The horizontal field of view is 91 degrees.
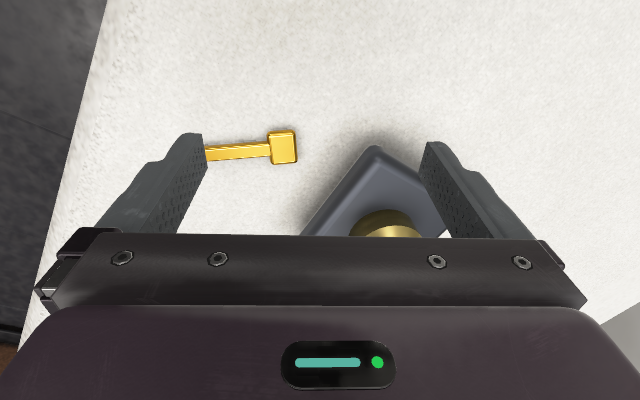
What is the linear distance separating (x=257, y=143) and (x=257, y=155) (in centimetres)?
1.3

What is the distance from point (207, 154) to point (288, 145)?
82mm

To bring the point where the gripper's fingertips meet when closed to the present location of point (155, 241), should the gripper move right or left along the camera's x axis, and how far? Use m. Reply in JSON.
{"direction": "left", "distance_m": 0.037}

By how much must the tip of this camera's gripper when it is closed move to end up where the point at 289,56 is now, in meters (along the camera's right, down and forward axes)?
(-0.025, -0.105, 0.120)

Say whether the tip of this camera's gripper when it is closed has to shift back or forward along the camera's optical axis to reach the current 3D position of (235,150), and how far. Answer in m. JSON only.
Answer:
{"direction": "forward", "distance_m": 0.156}

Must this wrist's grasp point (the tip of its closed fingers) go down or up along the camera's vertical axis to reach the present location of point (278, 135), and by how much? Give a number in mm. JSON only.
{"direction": "up", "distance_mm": 41}

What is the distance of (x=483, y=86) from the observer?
31.9 centimetres

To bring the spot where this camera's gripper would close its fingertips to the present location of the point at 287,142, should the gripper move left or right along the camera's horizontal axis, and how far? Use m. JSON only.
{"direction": "left", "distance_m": 0.031}

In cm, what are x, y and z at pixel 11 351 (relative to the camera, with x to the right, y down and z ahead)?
(-159.8, 78.5, 163.3)

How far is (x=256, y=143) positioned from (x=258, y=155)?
0.013 m

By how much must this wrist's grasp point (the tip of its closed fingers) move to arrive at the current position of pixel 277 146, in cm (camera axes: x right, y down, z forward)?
(-4.1, -3.1, 15.8)

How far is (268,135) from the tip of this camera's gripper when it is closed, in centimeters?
16.4

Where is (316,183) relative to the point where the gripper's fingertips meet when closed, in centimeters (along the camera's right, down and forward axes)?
(-0.2, 0.4, 20.1)

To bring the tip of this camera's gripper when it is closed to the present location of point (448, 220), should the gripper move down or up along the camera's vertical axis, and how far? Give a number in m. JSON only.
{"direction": "down", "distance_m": 0.032}

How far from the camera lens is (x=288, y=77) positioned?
0.959ft

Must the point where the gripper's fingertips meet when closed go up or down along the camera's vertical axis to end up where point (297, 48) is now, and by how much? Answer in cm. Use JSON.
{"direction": "up", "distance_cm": 11.1}

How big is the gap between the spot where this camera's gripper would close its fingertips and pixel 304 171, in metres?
0.191

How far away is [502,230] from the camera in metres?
0.104

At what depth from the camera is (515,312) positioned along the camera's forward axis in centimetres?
6.3

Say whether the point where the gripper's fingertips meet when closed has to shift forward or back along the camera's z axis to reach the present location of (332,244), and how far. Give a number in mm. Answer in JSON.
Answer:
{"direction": "back", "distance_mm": 86}
